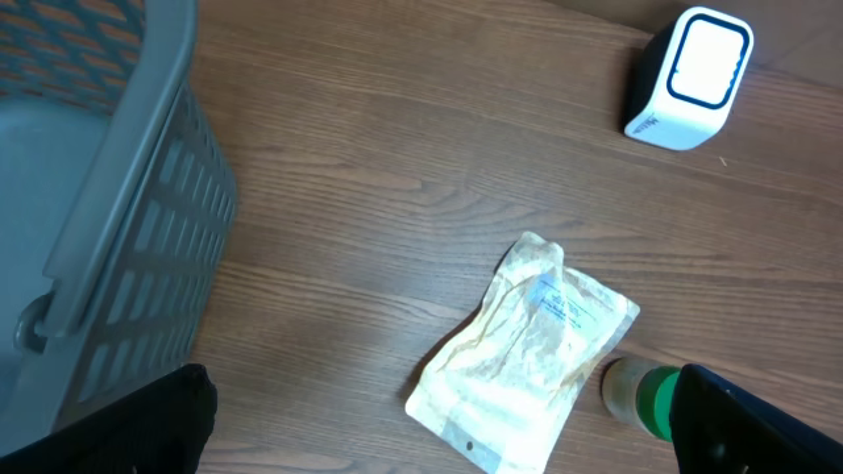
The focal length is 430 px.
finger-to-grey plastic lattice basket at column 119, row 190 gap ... 14.1cm
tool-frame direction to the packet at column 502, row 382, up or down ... down
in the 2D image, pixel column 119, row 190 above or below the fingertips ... above
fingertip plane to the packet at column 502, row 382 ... 24.0cm
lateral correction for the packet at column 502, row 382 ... right
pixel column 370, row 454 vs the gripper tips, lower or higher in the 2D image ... lower
